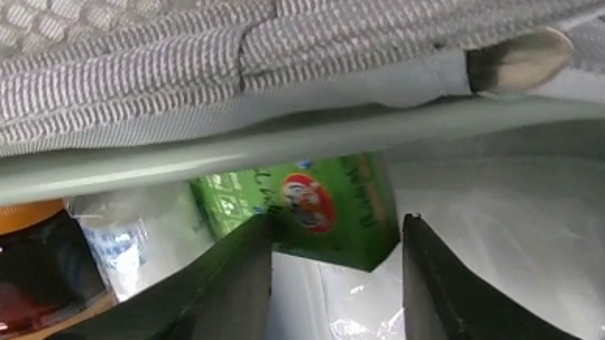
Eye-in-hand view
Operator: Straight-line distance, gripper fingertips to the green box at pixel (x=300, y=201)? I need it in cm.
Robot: Approximately 1.6 centimetres.
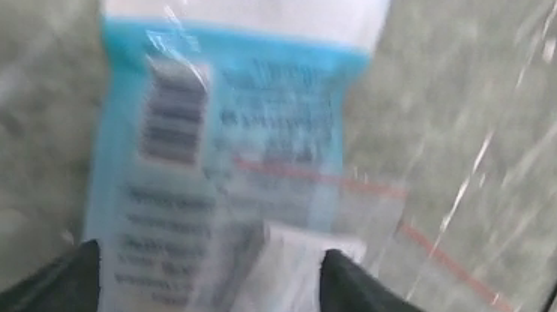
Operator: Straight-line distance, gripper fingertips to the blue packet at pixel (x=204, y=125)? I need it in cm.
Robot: Approximately 4.3 centimetres.
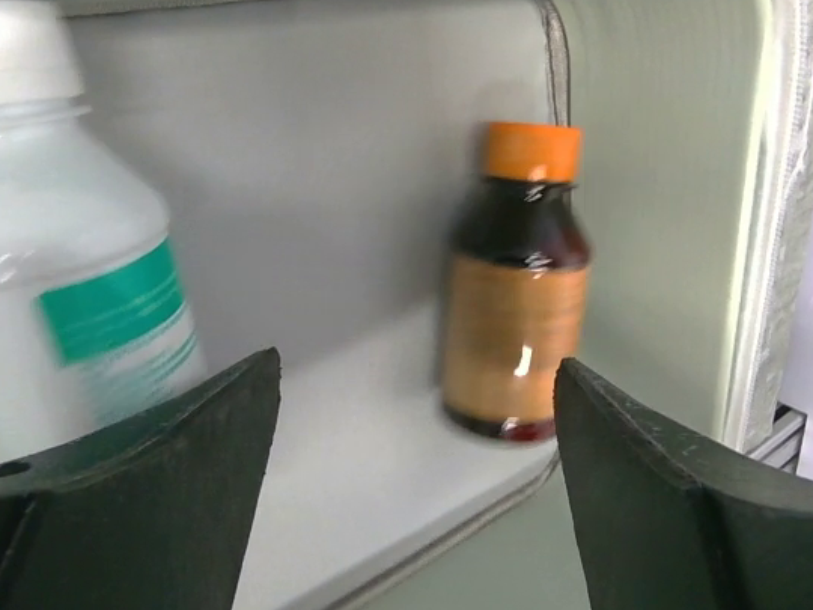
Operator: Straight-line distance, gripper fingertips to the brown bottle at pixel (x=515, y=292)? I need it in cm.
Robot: Approximately 4.7 centimetres.
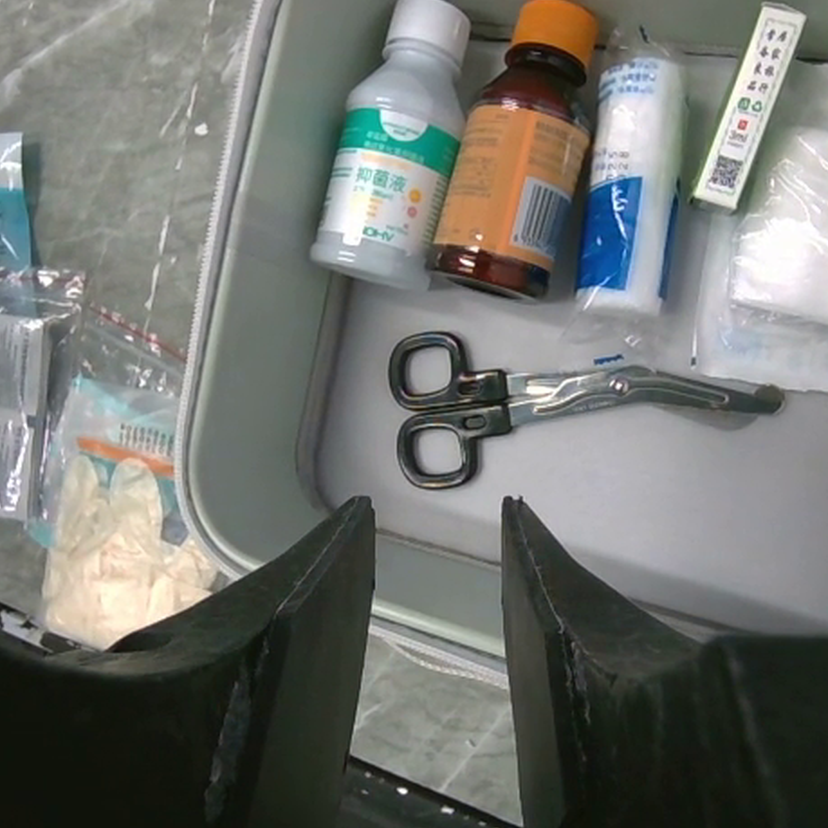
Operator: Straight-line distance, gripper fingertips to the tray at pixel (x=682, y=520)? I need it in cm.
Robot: Approximately 13.9 centimetres.
